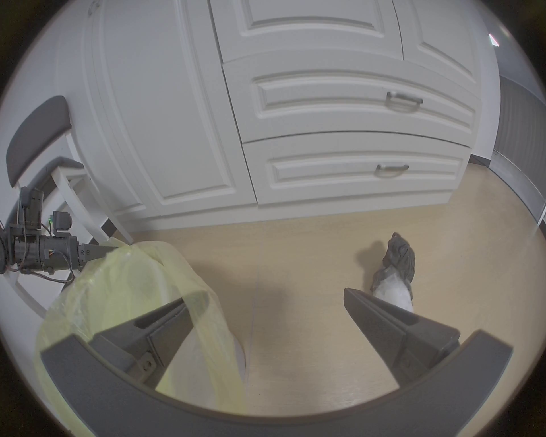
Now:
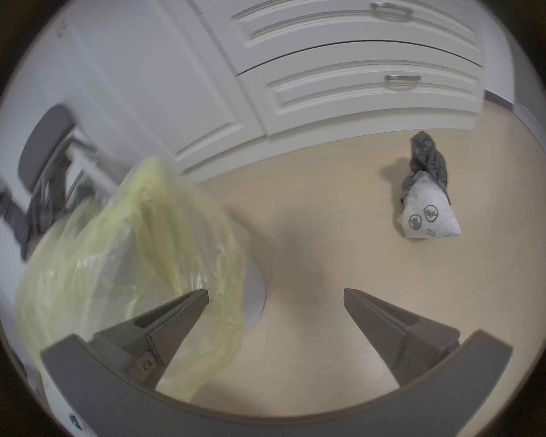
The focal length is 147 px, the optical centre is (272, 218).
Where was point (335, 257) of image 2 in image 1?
[309, 337]
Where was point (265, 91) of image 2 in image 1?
[265, 165]
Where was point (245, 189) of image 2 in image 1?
[229, 252]
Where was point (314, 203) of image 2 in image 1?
[294, 283]
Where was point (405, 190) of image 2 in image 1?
[375, 283]
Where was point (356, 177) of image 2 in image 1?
[335, 259]
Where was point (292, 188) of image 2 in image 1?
[275, 262]
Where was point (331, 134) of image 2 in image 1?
[316, 210]
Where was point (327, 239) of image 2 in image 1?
[303, 320]
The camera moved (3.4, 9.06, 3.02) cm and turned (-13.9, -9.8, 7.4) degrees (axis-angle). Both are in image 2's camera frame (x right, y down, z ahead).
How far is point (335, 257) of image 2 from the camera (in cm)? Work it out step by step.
In image 1: (309, 337)
Lens distortion: too large to triangulate
Estimated depth ~ 23.6 cm
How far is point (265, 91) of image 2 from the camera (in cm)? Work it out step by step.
In image 1: (265, 165)
Lens distortion: too large to triangulate
Estimated depth ~ 28.7 cm
